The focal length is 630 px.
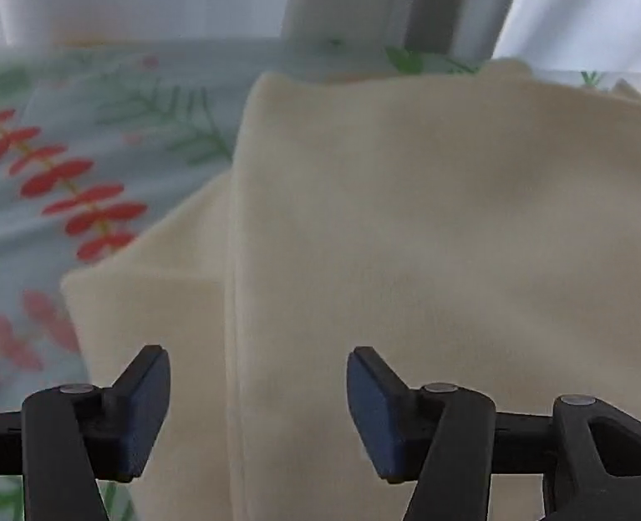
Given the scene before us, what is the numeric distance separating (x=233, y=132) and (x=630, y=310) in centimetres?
18.9

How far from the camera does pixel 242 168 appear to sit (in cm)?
23.6

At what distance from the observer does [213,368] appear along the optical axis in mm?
188

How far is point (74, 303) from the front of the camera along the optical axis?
20.0cm

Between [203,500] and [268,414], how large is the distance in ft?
0.105

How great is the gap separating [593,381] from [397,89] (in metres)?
0.163

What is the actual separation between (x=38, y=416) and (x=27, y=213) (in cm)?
17.4

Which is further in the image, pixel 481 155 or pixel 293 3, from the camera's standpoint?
pixel 293 3

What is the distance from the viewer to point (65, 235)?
0.765 feet

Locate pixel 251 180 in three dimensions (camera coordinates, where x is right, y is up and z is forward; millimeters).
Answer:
(-26, 30, 232)

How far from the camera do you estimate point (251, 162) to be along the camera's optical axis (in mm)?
239

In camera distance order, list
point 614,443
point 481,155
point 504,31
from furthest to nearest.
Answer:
point 504,31, point 481,155, point 614,443

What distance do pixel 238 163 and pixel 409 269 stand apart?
7.8 cm

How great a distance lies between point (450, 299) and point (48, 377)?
0.138m

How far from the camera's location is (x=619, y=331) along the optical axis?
0.219 meters

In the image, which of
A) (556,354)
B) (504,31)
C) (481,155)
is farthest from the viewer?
(504,31)

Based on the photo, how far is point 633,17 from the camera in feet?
1.238

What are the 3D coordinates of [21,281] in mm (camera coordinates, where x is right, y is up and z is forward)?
(-112, -9, 217)

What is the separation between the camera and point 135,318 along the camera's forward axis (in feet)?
0.640

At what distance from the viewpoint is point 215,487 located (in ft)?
0.563

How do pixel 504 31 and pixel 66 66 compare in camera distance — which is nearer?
pixel 66 66

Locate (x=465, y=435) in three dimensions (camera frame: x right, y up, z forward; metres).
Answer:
(0.022, -0.026, 0.089)

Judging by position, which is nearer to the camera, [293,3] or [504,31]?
[293,3]
